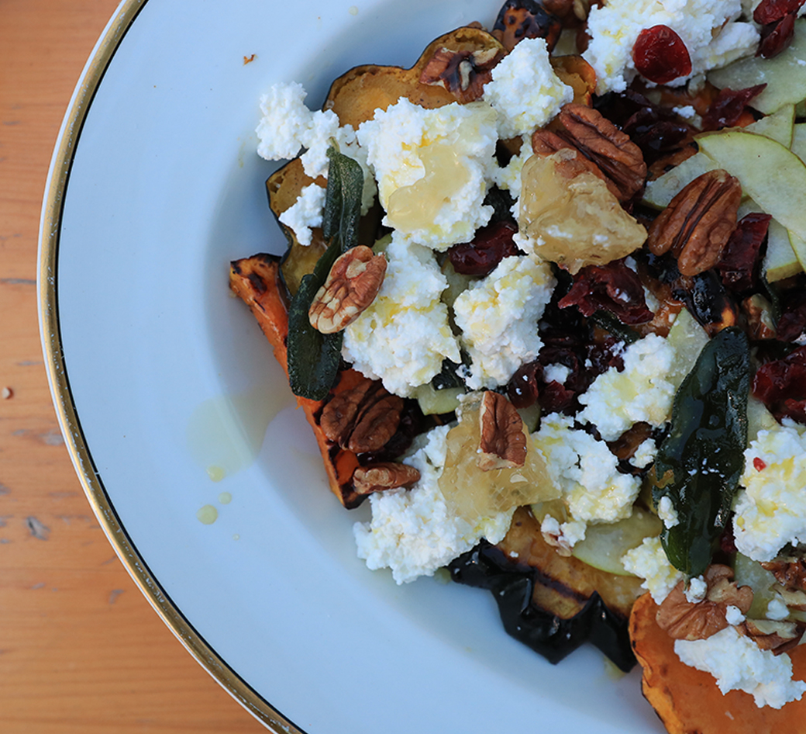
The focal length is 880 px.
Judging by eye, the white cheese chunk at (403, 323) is 0.229 m from the camera.
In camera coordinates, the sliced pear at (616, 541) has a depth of 0.246 m.
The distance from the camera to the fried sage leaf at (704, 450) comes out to 0.233 m.
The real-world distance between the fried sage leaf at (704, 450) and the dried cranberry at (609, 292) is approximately 0.049 m.
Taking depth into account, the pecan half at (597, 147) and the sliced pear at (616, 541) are 0.107 m apart.
